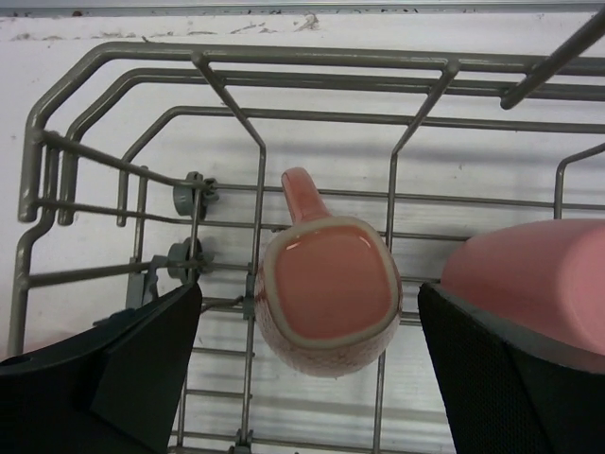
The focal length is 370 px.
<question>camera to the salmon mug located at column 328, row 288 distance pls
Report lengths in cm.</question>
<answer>13.9 centimetres</answer>
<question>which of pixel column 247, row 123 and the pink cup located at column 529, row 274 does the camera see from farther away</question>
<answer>Pixel column 247, row 123</answer>
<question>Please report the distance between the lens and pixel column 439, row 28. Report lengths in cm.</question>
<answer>27.3 centimetres</answer>
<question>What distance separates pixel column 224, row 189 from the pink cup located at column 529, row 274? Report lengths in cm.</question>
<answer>20.6 centimetres</answer>
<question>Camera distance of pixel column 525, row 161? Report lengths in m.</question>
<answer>0.270 metres</answer>
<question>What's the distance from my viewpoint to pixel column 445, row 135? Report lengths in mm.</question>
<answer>274 millimetres</answer>
